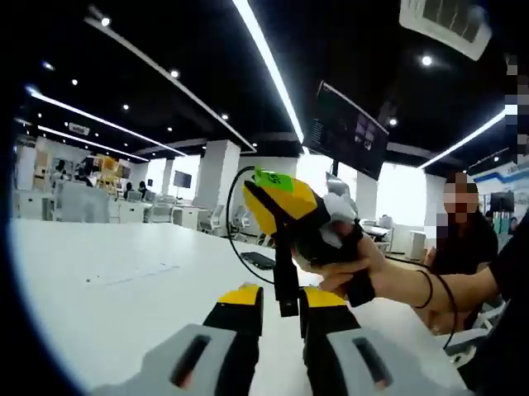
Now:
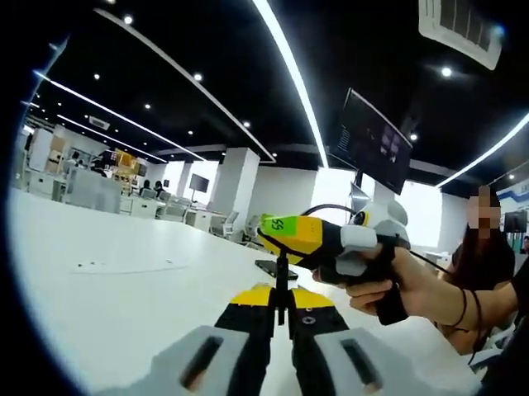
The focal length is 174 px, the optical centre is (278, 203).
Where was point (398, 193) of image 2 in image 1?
[376, 178]
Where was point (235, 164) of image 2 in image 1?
[217, 157]
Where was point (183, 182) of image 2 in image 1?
[167, 180]
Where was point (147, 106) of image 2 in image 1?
[125, 107]
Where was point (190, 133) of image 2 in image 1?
[170, 129]
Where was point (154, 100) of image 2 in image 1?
[133, 100]
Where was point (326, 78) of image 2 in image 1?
[302, 67]
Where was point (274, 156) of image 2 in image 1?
[255, 146]
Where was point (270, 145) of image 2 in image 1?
[250, 136]
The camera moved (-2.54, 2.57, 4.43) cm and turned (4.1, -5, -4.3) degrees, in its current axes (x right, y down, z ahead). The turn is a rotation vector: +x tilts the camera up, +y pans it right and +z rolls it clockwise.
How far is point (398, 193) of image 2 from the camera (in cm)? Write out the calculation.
Match in image 1: (376, 178)
Lens distortion: too large to triangulate
Estimated depth: about 87.8 cm
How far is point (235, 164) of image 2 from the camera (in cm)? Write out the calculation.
Match in image 1: (217, 157)
Lens distortion: small
Without the rotation = (217, 157) rotated by (-4.1, 5, 4.3) degrees = (237, 167)
Disparity in y = 167 - 164 = 3 px, too small to triangulate
Estimated depth: about 444.1 cm
